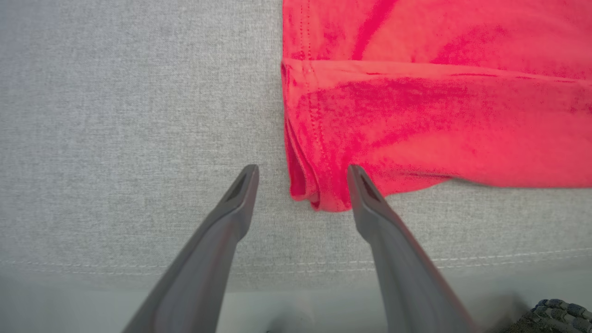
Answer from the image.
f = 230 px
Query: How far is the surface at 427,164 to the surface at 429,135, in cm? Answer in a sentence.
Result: Measured in 3D, the distance from the surface at 427,164 to the surface at 429,135 is 1.7 cm.
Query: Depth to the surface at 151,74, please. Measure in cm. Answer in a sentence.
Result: The surface at 151,74 lies at roughly 13.8 cm from the camera.
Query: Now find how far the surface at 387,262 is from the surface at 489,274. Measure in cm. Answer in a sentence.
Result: The surface at 387,262 lies at a distance from the surface at 489,274 of about 12.9 cm.
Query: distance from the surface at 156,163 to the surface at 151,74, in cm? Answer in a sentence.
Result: The 3D distance between the surface at 156,163 and the surface at 151,74 comes to 5.6 cm.
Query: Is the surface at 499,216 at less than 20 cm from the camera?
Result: yes
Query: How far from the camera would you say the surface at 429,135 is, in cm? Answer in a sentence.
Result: The scene depth at the surface at 429,135 is 13.1 cm.
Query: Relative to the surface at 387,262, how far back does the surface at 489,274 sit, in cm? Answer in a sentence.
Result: The front-to-back separation from the surface at 387,262 back to the surface at 489,274 is 7.2 cm.
